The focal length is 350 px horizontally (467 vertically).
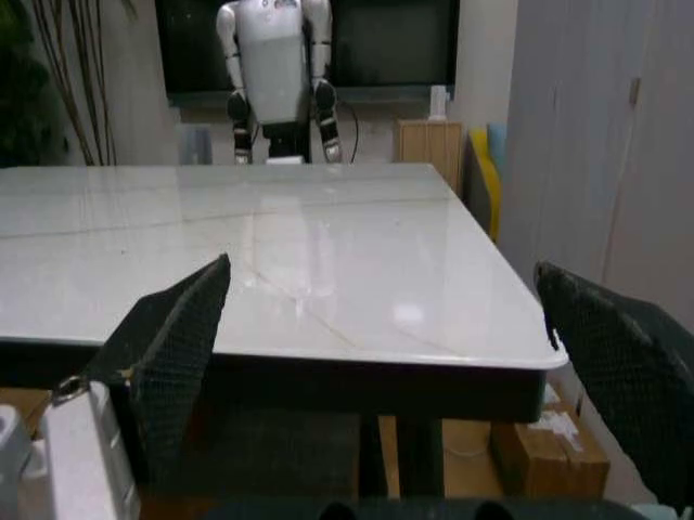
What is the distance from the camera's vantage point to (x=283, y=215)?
523 millimetres

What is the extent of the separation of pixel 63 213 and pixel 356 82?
1.943 m

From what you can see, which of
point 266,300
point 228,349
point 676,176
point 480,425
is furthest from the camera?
point 480,425

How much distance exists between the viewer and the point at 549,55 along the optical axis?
4.083 ft

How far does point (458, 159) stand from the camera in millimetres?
2196

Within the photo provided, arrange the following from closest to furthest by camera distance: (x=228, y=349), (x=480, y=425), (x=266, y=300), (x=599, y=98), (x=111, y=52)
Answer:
(x=228, y=349)
(x=266, y=300)
(x=599, y=98)
(x=480, y=425)
(x=111, y=52)

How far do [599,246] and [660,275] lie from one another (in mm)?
210

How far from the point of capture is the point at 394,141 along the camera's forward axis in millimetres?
2440

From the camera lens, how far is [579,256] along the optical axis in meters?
1.058

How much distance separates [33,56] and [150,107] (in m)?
0.765

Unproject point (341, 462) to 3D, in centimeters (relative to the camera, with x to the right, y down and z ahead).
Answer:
(-1.3, 45.6, 104.9)

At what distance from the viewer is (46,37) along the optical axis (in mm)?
2180

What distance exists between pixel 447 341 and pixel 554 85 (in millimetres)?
1256

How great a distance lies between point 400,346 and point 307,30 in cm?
95.5

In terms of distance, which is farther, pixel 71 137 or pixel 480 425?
pixel 71 137

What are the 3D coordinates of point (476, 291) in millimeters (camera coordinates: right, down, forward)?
(118, 21, 313)

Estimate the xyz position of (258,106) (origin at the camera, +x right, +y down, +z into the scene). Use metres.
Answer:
(-0.258, -0.343, 1.037)

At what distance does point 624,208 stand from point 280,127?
94.1 centimetres

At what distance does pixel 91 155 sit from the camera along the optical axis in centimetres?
244.8

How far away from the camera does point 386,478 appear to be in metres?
1.128

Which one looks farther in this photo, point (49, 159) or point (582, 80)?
point (49, 159)

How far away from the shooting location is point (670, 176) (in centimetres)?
74.8

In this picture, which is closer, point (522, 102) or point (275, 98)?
point (275, 98)
